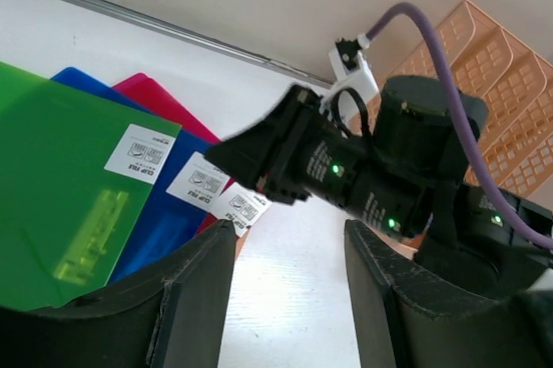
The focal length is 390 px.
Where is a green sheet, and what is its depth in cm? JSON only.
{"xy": [59, 213], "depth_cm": 35.8}
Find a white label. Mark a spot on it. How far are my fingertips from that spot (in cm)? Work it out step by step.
Where the fingertips would meet: at (289, 226), depth ~ 14.9 cm
White label: at (142, 150), depth ~ 42.4 cm
Forward = object depth - fingertip depth = 42.4 - 14.9 = 27.5 cm
Right of the fingertips ~ -17.0 cm
Down from the fingertips ~ -5.2 cm
Straight-line distance = sqrt(forward**2 + right**2 + down**2) = sqrt(27.5**2 + (-17.0)**2 + (-5.2)**2) = 32.7 cm
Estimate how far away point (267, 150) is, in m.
0.318
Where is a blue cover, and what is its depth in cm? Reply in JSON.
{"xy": [168, 220], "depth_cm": 41.0}
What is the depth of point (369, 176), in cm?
27.9
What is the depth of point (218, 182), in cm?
46.8
